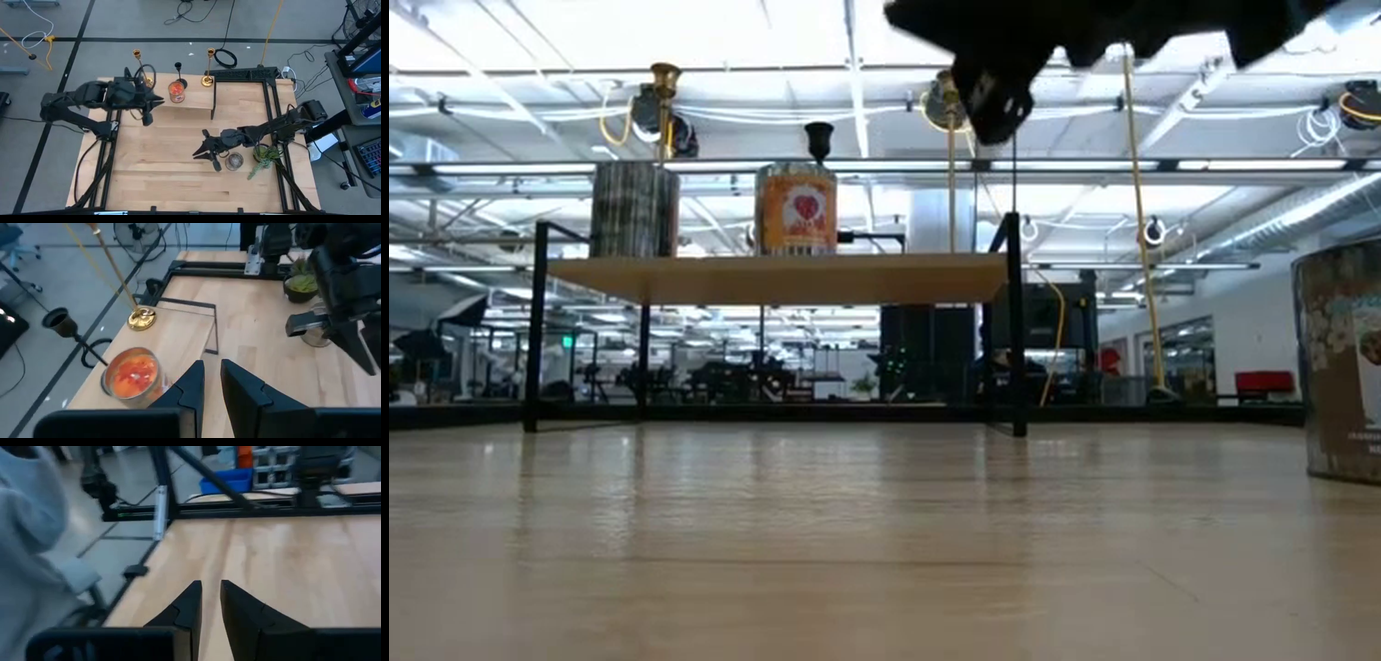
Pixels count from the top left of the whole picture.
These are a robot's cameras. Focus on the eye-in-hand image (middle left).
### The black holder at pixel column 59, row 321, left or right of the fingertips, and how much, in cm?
left 17.2 cm

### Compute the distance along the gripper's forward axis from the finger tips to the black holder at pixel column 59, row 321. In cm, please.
approx. 12.7 cm

